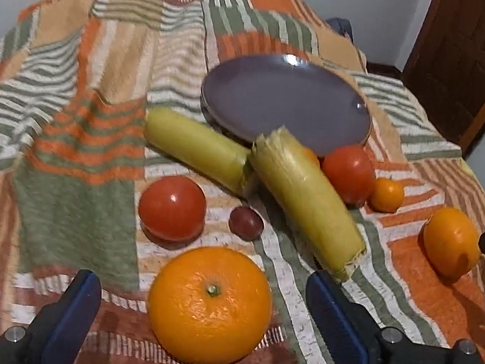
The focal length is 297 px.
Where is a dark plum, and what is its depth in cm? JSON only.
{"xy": [246, 223], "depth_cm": 20.4}
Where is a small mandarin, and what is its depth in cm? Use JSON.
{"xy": [387, 194], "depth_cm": 21.8}
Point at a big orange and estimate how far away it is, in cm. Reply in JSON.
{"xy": [211, 307], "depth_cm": 13.1}
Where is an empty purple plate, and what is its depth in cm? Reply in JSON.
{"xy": [281, 100], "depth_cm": 32.3}
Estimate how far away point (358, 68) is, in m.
0.501
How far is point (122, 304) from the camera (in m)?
0.163
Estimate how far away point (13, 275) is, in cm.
16.8
